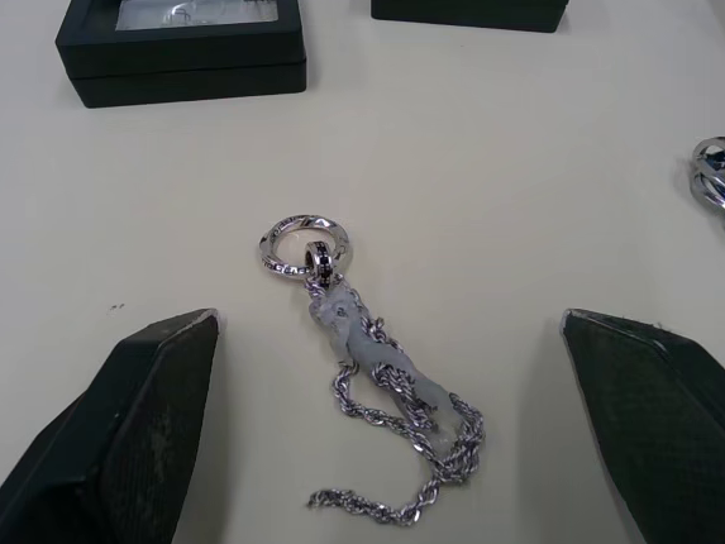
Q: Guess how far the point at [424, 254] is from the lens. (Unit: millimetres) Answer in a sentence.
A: Along the camera's viewing axis, the point at [424, 254] is 117mm out.
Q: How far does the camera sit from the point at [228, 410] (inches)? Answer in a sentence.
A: The estimated depth of the point at [228, 410] from the camera is 3.7in.
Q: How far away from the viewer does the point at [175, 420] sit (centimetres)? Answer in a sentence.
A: The z-distance from the camera to the point at [175, 420] is 7.3cm.
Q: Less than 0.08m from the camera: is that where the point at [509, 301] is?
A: No
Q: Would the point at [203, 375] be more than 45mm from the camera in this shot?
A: Yes
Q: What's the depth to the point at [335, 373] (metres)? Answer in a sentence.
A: Measured from the camera, the point at [335, 373] is 0.099m away.
